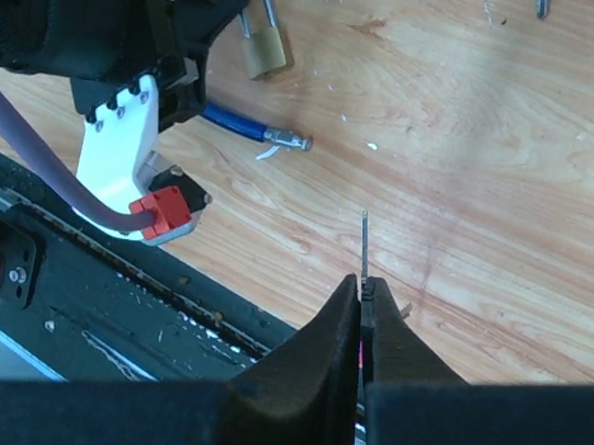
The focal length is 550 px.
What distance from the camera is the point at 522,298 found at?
29.7cm

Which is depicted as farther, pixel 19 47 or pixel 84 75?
pixel 84 75

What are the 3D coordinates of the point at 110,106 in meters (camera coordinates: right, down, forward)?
(-0.089, -0.057, 0.285)

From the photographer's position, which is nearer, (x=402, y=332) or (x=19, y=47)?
(x=402, y=332)

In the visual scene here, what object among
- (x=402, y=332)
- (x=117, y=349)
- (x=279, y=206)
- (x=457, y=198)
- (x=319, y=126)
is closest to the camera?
(x=402, y=332)

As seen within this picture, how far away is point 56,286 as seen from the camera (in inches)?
19.93

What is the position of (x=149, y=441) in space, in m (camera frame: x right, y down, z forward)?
(-0.008, 0.013, 0.034)

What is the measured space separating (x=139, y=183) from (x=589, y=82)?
22.9cm

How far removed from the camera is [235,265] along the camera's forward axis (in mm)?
403

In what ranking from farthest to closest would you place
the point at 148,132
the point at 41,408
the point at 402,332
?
the point at 148,132
the point at 402,332
the point at 41,408

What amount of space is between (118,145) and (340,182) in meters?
0.14

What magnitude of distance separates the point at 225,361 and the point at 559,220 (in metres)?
0.26

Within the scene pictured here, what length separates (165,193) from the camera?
264mm

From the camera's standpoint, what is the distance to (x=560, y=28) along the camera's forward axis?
0.27 meters

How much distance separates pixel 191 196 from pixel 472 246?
15.8 centimetres

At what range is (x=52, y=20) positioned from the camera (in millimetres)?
242

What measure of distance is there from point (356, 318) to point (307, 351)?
0.02m

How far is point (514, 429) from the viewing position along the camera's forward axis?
3.1cm

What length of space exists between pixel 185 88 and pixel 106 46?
3.8 cm

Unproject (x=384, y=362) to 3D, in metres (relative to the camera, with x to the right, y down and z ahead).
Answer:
(0.014, 0.022, 0.085)

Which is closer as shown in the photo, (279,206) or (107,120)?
(107,120)

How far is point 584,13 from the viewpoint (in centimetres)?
26.2

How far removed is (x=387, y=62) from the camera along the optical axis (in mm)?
323
